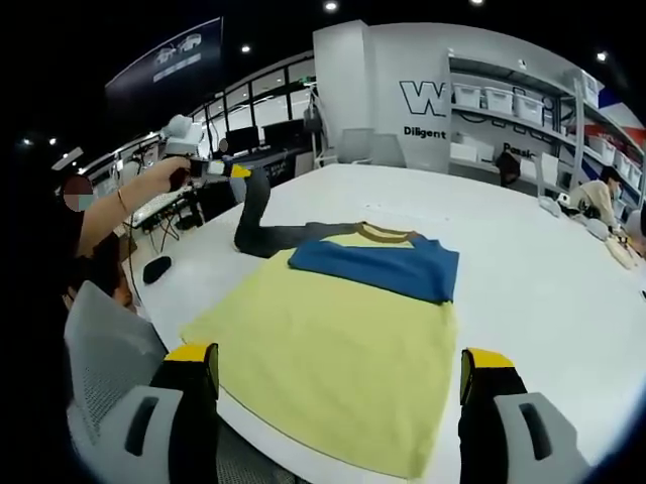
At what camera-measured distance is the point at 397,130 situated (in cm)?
227.1

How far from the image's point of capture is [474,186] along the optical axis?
0.771 metres

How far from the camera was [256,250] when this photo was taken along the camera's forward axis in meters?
0.445

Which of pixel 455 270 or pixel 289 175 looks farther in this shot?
pixel 289 175

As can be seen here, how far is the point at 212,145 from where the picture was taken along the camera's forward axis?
435.0 cm

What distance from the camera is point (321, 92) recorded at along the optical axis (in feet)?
6.910

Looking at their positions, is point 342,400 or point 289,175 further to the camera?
point 289,175

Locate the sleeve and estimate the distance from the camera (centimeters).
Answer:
(252, 217), 43.4 centimeters

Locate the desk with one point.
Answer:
(525, 272)

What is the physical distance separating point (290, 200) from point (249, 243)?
0.299 m

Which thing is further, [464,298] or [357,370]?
[464,298]

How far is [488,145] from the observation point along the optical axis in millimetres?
1607

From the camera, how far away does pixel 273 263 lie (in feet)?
1.320

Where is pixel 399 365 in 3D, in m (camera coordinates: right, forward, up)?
(0.074, 0.214, -0.131)

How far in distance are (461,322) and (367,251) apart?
21.6cm

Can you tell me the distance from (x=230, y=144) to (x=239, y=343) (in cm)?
292.4

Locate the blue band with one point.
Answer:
[379,264]

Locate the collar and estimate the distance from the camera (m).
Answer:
(384, 234), 0.455 m

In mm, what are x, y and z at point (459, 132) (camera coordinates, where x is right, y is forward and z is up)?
(1396, 1807, 1347)

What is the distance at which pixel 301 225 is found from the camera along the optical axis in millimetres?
535

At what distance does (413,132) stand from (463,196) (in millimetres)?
2058
